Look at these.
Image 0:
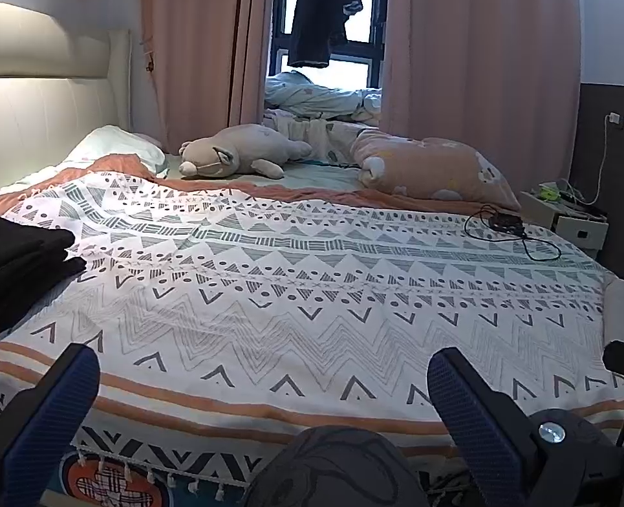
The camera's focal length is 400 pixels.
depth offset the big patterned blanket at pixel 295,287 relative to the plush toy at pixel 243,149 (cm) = -83.7
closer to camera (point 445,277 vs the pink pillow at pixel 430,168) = point 445,277
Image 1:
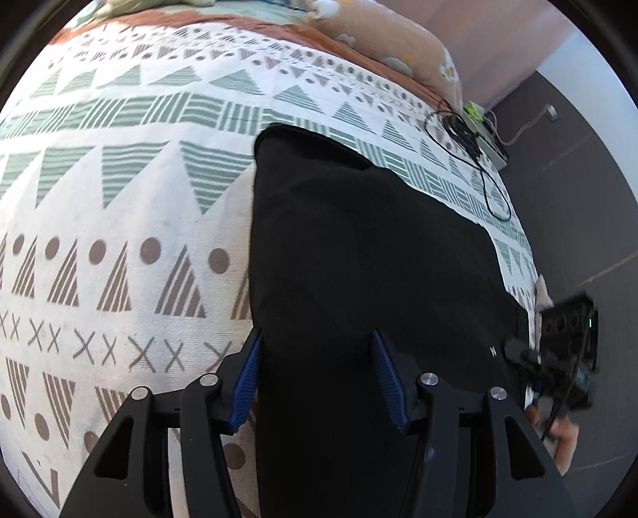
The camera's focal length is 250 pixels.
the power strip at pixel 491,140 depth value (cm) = 95.3
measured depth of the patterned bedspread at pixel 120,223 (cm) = 11.7
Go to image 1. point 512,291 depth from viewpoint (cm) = 30.5
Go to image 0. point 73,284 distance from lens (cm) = 55.1
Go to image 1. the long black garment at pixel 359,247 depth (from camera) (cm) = 14.3
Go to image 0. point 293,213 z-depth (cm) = 104.8
